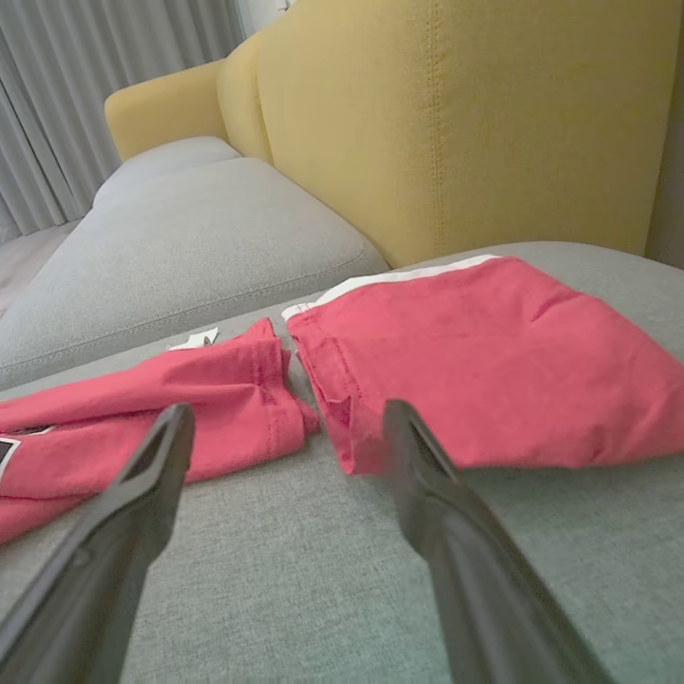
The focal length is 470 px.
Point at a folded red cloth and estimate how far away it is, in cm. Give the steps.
Pixel: (508, 361)
Edge pixels: (305, 368), (673, 357)
Size in the image = sqrt((673 - 305)^2 + (368 - 357)^2) = 368 px
Physical size ≈ 15.6 cm
Depth = focal length * physical size / size in the image = 470 * 15.6 / 368 = 19.9 cm
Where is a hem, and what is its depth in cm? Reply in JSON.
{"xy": [273, 380], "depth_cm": 25.5}
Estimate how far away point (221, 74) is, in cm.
207.4
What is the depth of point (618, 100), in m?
0.473
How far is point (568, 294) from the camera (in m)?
0.244
